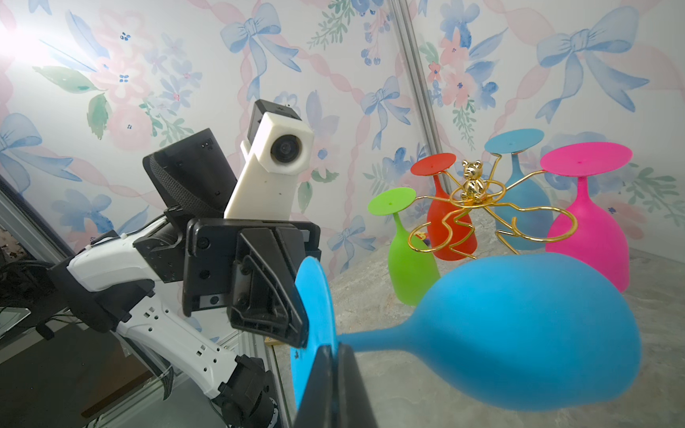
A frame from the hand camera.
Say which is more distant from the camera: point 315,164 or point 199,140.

Point 315,164 is the farther one.

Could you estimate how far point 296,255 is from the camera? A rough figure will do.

The camera is 7 in from point 296,255.

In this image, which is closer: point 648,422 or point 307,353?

Point 307,353 is nearer.

